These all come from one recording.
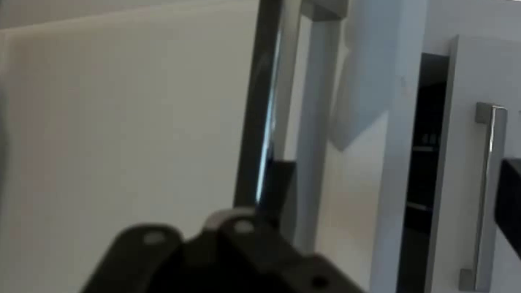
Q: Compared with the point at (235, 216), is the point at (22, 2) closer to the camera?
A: No
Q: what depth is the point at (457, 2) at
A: 17.2 inches
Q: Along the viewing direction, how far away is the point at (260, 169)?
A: 6.3 inches
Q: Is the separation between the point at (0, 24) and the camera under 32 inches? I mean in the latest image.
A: Yes
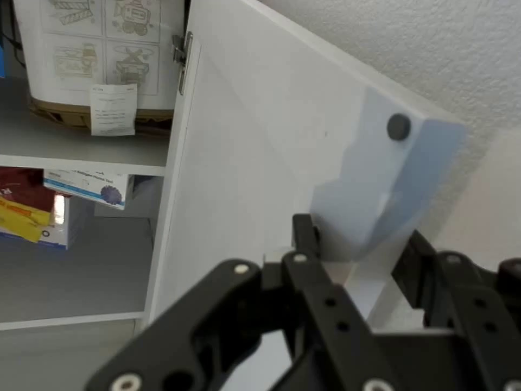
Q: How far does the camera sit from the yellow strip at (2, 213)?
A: 24.2 inches
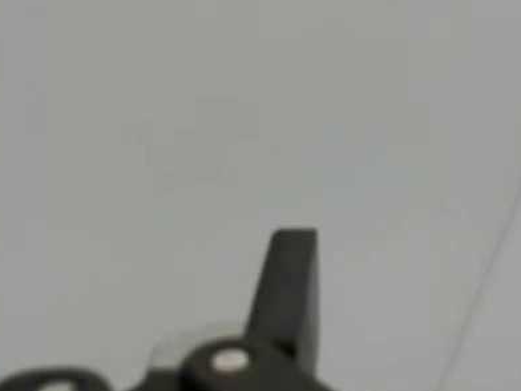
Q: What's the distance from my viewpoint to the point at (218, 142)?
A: 17.8 inches
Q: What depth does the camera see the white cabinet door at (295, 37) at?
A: 17.5 inches
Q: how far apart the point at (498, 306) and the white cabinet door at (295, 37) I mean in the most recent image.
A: 7.3 inches
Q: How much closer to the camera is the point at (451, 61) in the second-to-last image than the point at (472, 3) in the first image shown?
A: 8.9 inches
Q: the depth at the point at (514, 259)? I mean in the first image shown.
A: 16.8 inches
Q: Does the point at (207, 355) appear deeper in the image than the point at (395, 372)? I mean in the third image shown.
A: No
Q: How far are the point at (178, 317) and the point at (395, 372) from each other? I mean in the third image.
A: 4.8 inches
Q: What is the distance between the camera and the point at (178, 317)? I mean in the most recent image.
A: 18.8 inches
